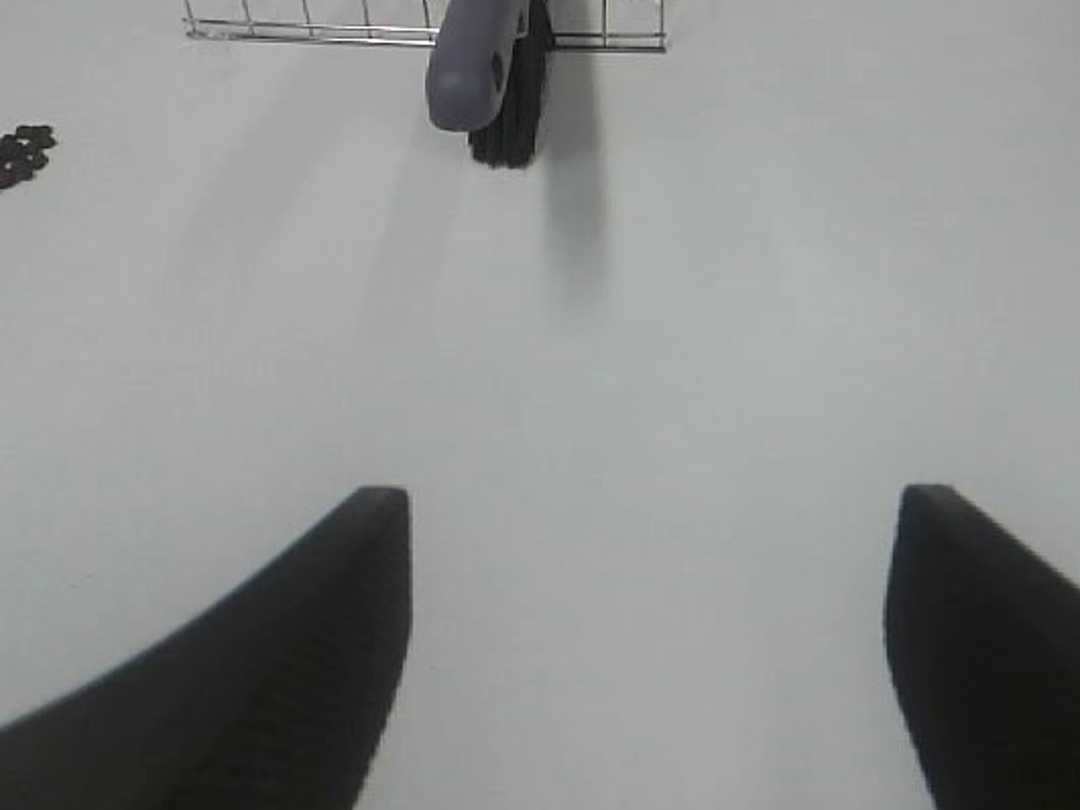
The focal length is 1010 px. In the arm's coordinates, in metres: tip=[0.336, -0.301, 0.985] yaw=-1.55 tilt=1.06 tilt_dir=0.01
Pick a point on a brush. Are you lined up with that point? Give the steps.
Brush: pixel (493, 5)
Going straight down, the gripper lands: below the picture
Gap right in the picture ≈ -0.056 m
Gap up in the picture ≈ 0.318 m
Picture right, in the arm's axes = (cos(yaw), sin(yaw)) = (cos(-1.55), sin(-1.55)) = (0.021, -1.000)
Picture up, in the arm's axes = (-sin(yaw), cos(yaw)) = (1.000, 0.021)
Move = gap right × picture right + gap up × picture up = -0.056 × (0.021, -1.000) + 0.318 × (1.000, 0.021) = (0.317, 0.063) m
New position = tip + move = (0.336, -0.301) + (0.317, 0.063) = (0.653, -0.238) m
Distance to move = √(0.317² + 0.063²) = 0.323 m
Lined up (within 0.02 m)? 0.323 ≥ 0.02, so no
